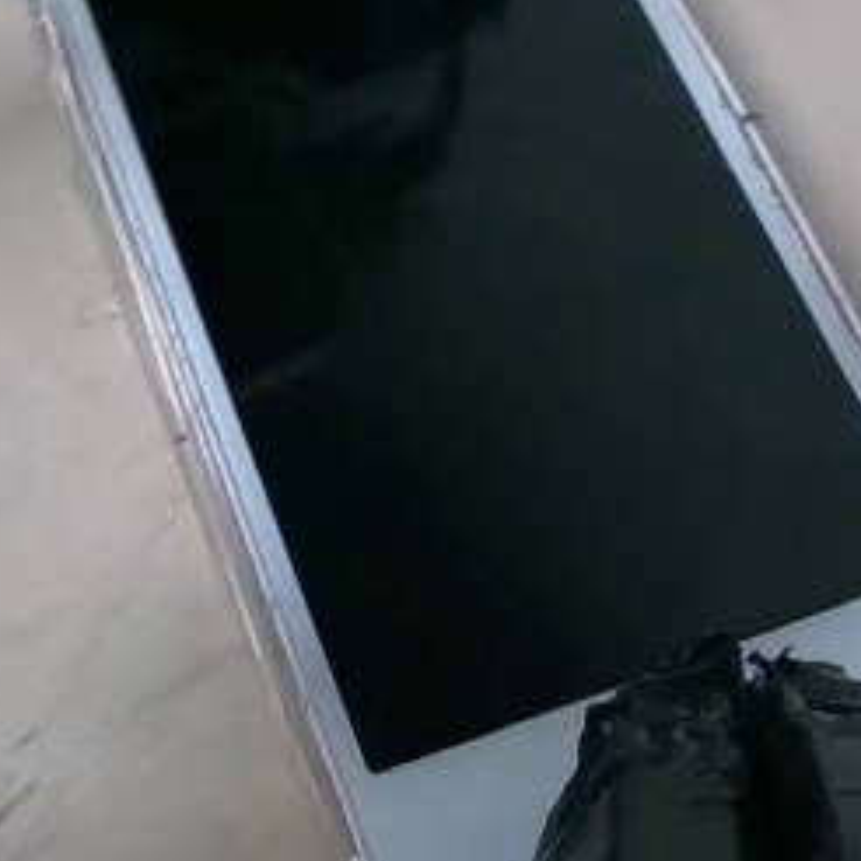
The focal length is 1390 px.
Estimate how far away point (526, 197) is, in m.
0.124
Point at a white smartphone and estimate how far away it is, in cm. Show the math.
Pixel: (666, 470)
Opposite edges: (175, 436), (790, 200)
Size in pixels = √((790 - 175)² + (436 - 200)²) = 659 px
Actual size ≈ 5.9 cm
Distance = focal length × actual size / size in pixels = 1390 × 5.9 / 659 = 12.4 cm
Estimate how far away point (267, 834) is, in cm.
10.9
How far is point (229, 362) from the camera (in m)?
0.119
